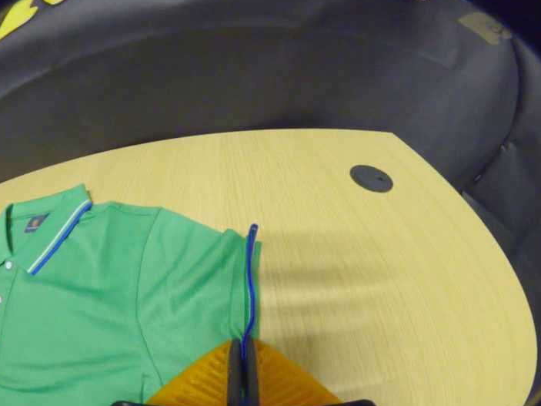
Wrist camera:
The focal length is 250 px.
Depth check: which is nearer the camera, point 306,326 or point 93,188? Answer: Point 306,326.
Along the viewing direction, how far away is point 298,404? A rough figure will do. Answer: Approximately 63 millimeters.
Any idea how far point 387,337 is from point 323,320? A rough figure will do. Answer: Approximately 50 millimeters.
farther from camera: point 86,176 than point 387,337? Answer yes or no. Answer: Yes.
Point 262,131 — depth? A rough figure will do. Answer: Approximately 378 millimeters.
